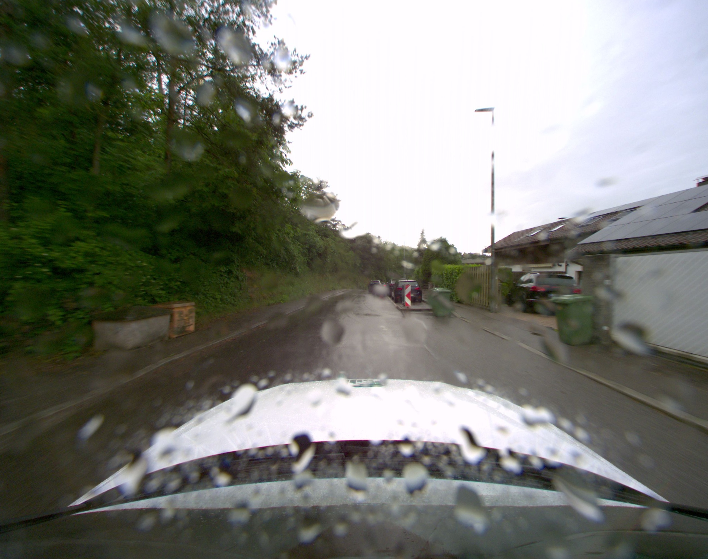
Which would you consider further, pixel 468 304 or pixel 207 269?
pixel 468 304

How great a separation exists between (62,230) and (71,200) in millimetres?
2003

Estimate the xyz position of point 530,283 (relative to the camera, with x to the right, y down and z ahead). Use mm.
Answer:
(7338, 152, 10912)

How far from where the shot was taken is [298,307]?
13882mm

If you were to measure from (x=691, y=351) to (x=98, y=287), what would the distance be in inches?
446

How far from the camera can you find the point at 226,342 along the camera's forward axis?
6592mm

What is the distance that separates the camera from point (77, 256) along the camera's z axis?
5.40 meters

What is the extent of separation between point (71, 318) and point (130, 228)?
275cm

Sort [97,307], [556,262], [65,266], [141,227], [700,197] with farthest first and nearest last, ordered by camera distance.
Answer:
[556,262], [700,197], [141,227], [97,307], [65,266]

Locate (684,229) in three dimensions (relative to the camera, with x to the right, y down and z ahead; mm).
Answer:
(12257, -1842, 9624)

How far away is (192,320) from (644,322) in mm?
10101

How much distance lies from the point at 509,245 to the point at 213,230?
22161mm

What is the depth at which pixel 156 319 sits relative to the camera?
6.05 m

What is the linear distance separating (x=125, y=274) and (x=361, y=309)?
903cm

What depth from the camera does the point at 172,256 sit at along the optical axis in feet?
26.5

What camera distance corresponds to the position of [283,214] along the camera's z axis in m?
8.57

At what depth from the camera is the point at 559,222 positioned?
67.9ft

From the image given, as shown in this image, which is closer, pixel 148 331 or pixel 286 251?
pixel 148 331

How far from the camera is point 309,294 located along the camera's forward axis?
2125 cm

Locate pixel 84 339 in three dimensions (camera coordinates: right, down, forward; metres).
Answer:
(-5.66, 1.23, 5.69)

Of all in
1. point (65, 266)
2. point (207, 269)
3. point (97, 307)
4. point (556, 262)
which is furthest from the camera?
point (556, 262)

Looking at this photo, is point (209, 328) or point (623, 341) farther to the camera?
point (209, 328)

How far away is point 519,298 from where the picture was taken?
11.7 metres
